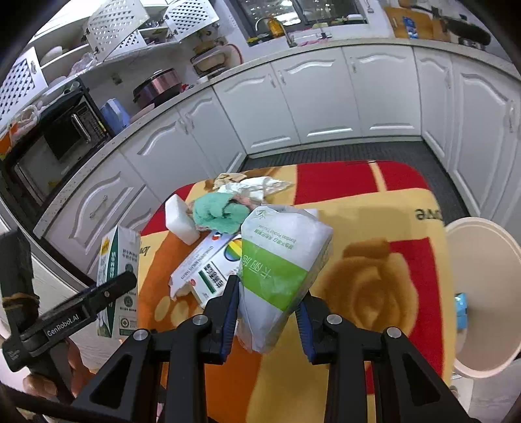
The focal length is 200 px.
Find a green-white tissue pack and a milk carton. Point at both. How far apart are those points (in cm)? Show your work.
Green-white tissue pack: pixel (285, 241), depth ≈ 9.5 cm
Milk carton: pixel (120, 244), depth ≈ 17.3 cm
Difference in the image plane ≈ 16.1 cm
Depth difference = 17.3 - 9.5 = 7.8 cm
Total distance = √(difference in the image plane² + depth difference²) = √(16.1² + 7.8²) = 17.9 cm
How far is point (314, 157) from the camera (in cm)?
129.1
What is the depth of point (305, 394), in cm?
12.9
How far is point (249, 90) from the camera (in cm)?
111.4
